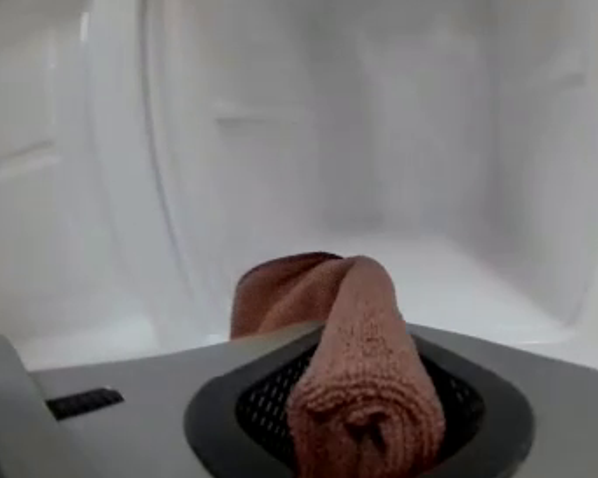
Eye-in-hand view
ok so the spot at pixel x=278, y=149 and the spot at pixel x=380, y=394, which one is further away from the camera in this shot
Between the spot at pixel x=380, y=394 and the spot at pixel x=278, y=149, the one that lies farther from the camera is the spot at pixel x=278, y=149.
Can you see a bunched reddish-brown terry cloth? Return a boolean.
True
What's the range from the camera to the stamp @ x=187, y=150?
I don't see the stamp anywhere in the frame.
